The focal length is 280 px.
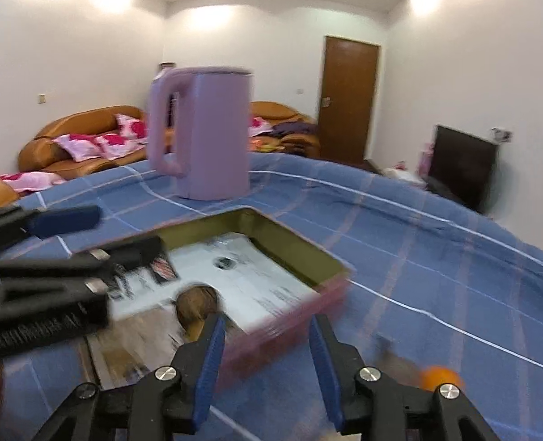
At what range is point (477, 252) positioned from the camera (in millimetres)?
299

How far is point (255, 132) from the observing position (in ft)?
11.067

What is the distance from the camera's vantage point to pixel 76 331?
0.231 feet

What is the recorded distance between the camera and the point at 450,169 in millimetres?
1587

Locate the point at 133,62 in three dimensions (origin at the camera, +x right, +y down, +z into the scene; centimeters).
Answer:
(-192.6, -232.5, 308.9)

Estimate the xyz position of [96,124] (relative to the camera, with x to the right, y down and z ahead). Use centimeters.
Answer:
(-184.4, -108.1, 238.8)

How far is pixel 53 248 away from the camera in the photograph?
0.863ft

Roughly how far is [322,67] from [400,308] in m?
4.390

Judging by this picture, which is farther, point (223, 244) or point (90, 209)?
point (223, 244)

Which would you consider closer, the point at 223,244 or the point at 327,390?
the point at 327,390

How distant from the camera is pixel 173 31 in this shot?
142.13 inches

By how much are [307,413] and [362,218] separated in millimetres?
296

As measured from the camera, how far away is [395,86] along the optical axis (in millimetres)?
3167

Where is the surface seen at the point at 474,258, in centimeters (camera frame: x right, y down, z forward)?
(27.7, 4.4, 29.8)

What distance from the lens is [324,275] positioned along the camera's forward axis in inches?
9.20

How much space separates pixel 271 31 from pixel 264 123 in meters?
1.729

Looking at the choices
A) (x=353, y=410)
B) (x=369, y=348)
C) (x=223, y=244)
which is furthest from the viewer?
(x=223, y=244)

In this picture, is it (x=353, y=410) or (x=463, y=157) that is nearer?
(x=353, y=410)

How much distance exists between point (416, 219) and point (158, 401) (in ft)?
1.257

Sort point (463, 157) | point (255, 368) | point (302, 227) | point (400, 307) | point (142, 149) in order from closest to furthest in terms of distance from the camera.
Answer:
point (255, 368) < point (400, 307) < point (302, 227) < point (463, 157) < point (142, 149)

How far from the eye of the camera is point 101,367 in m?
0.145

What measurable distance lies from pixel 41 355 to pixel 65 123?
275.3 cm

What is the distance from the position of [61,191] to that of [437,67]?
9.481 ft
